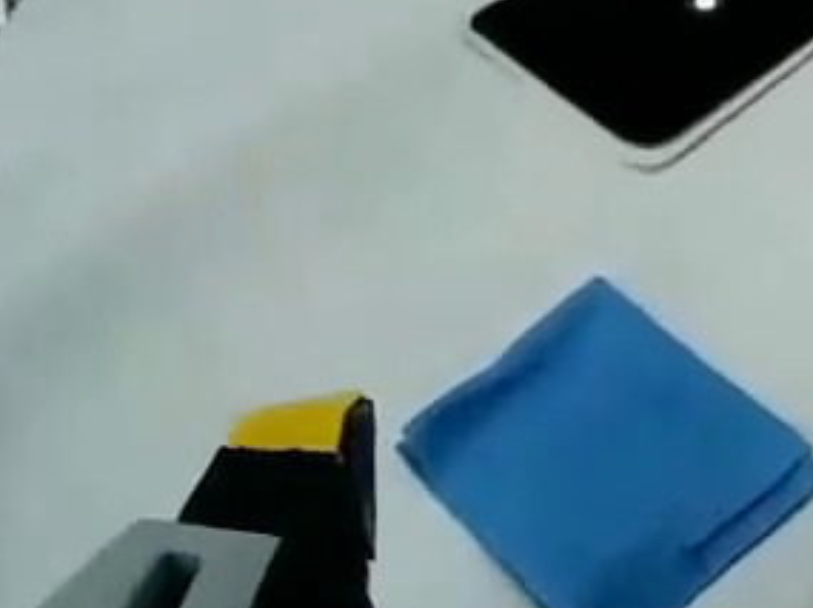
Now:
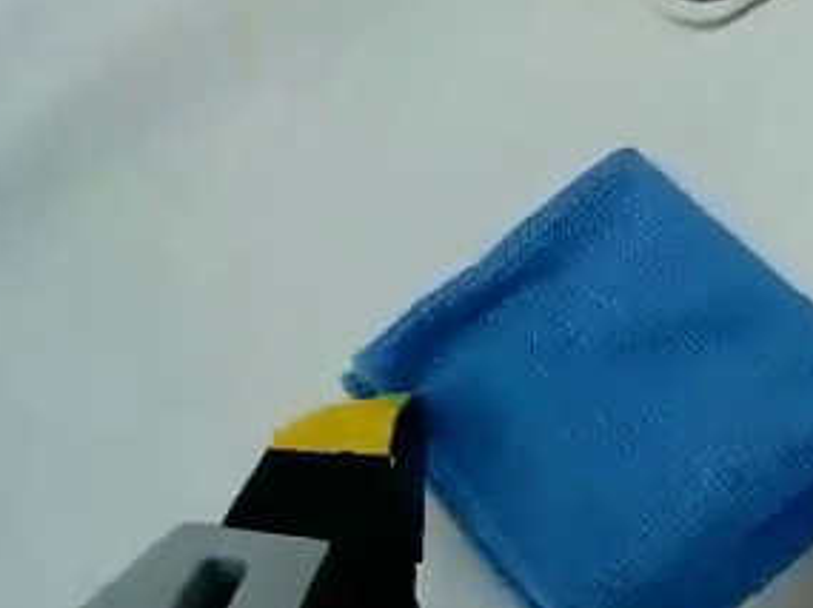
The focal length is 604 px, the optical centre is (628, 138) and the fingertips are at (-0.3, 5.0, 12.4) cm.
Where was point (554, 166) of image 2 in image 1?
[536, 297]
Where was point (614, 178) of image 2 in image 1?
[587, 305]
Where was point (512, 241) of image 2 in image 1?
[507, 353]
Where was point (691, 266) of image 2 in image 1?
[651, 369]
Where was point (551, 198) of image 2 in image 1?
[536, 322]
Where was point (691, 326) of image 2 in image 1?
[645, 406]
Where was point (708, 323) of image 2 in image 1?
[657, 403]
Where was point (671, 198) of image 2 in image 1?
[634, 318]
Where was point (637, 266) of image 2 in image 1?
[607, 370]
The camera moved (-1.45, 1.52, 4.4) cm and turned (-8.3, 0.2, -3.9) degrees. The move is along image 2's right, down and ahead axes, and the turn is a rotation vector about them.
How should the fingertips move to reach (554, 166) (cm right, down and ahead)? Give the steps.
In image 1: (536, 297)
Lens distortion: too large to triangulate
Depth by eye ≈ 17.0 cm
Right of the camera = (x − centre x) × depth / focal length = (554 − 628) × 17.0 / 604 = -2.1 cm
Down from the camera = (y − centre y) × depth / focal length = (166 − 138) × 17.0 / 604 = 0.8 cm
From the fingertips = (right, down, depth) − fingertips = (-2.1, 0.8, 17.0) − (-0.3, 5.0, 12.4) = (-1.8, -4.2, 4.6) cm
Between the fingers? no
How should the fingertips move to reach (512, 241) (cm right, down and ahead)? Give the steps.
In image 1: (507, 353)
Lens distortion: too large to triangulate
Depth by eye ≈ 14.0 cm
Right of the camera = (x − centre x) × depth / focal length = (512 − 628) × 14.0 / 604 = -2.7 cm
Down from the camera = (y − centre y) × depth / focal length = (241 − 138) × 14.0 / 604 = 2.4 cm
From the fingertips = (right, down, depth) − fingertips = (-2.7, 2.4, 14.0) − (-0.3, 5.0, 12.4) = (-2.4, -2.6, 1.6) cm
Between the fingers? no
